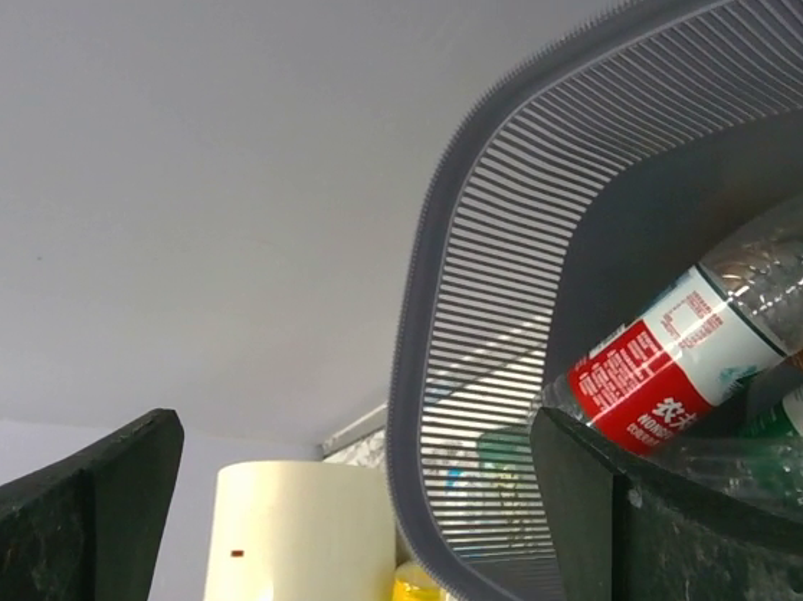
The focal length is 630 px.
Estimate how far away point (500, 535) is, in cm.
32.1
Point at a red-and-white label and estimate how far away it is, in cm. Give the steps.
Pixel: (662, 373)
Edges: (633, 324), (706, 411)
Size in the image = sqrt((706 - 633)**2 + (411 - 324)**2) = 114 px
Real size ~ 5.5 cm
Depth = focal length * real size / size in the image = 630 * 5.5 / 114 = 30.4 cm
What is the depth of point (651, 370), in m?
0.308
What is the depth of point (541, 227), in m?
0.372
